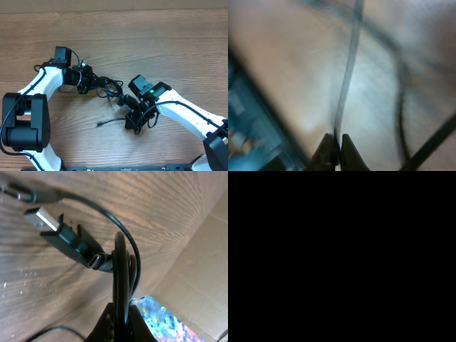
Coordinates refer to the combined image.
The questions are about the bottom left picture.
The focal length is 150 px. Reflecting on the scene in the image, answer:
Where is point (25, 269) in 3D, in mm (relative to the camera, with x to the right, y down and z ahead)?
(-70, 10, 128)

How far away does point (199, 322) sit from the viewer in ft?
2.810

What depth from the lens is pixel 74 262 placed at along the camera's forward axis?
17.1cm

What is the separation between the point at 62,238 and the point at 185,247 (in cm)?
88.0

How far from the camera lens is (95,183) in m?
0.125

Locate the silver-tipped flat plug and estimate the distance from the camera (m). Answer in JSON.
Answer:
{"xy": [39, 217], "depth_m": 0.101}

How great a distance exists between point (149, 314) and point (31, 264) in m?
1.037

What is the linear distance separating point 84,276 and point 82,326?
0.569 feet

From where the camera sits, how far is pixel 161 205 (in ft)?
0.822

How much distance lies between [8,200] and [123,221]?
4.91 inches

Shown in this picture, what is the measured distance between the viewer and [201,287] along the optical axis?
0.836 m

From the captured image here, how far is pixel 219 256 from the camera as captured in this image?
779 millimetres

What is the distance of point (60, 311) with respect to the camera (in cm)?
21.5

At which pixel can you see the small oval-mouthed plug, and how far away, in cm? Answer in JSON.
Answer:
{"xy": [96, 260], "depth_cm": 13.2}

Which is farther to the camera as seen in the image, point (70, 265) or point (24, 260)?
point (70, 265)

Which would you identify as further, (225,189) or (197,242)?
(197,242)

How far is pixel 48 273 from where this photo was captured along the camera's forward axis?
0.151m

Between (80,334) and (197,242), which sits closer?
(80,334)

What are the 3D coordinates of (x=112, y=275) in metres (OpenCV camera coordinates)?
(-0.003, 0.034, 0.277)
